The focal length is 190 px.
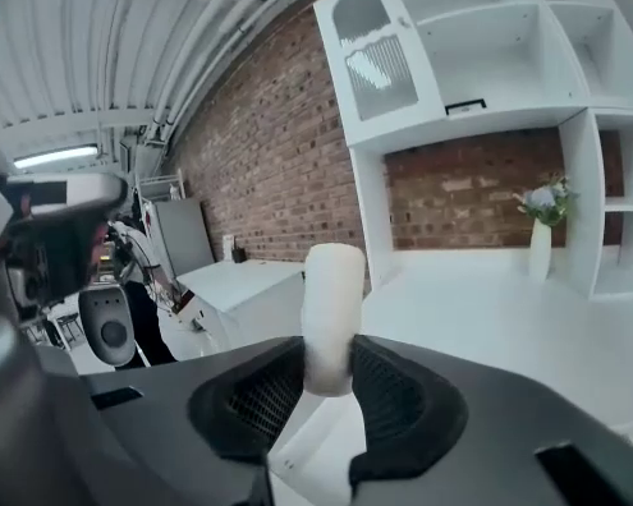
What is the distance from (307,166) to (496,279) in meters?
1.021

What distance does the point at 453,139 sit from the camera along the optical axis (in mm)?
557

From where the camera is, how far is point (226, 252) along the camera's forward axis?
5.895ft

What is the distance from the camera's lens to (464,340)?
0.336 m

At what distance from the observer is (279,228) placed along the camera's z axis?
132.7 cm

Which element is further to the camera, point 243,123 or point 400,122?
point 243,123

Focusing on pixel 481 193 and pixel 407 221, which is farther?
pixel 407 221

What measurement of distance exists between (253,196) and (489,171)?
143.3 cm

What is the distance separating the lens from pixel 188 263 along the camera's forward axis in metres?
1.882

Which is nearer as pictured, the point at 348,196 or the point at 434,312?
the point at 434,312

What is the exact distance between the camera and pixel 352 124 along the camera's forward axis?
500mm

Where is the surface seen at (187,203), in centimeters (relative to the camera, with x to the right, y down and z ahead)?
(-140.9, -51.2, 186.4)

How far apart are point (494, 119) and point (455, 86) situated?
26.0 cm

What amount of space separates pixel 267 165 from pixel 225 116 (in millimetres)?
752

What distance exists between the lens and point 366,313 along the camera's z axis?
1.781 ft

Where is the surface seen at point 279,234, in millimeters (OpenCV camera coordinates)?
(-262, -129, 1348)

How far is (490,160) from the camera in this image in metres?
0.501

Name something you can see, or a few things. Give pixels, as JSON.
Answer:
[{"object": "drawer", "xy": [307, 442]}, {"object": "small white cylinder", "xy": [334, 312]}]
